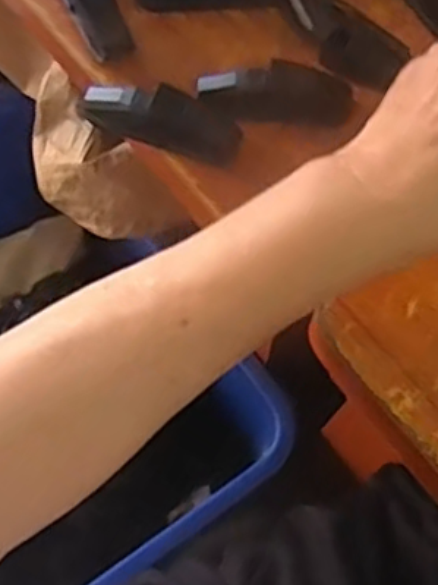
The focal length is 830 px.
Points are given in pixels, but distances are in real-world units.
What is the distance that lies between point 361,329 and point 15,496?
16.3 cm

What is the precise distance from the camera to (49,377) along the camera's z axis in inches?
12.25

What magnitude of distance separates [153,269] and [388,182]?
9.8 centimetres

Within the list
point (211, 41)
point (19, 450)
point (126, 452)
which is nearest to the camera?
point (19, 450)

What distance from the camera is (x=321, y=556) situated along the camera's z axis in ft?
1.404

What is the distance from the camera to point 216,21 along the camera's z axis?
430mm

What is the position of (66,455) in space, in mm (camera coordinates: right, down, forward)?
(-58, 62, 319)

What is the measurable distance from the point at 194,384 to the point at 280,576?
156 millimetres

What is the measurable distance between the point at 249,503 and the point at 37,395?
1.214ft

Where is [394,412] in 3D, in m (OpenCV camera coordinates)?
(0.078, 0.053, 0.360)

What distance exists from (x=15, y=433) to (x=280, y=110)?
0.660 ft

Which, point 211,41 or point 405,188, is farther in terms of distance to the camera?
point 211,41

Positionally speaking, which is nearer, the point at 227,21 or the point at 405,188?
the point at 405,188

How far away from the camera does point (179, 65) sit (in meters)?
0.414

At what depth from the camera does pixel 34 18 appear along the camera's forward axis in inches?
17.34

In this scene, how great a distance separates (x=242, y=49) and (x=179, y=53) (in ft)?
0.107

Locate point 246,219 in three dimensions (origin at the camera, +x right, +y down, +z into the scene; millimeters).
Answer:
(11, -29, 329)

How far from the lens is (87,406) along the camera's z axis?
1.028 feet

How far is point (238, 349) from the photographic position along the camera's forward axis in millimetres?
326

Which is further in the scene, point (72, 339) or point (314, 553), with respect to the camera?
point (314, 553)

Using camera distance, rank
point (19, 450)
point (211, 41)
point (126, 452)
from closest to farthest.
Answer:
point (19, 450) < point (126, 452) < point (211, 41)

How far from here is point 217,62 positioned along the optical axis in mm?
418

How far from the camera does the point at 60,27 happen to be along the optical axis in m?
0.429
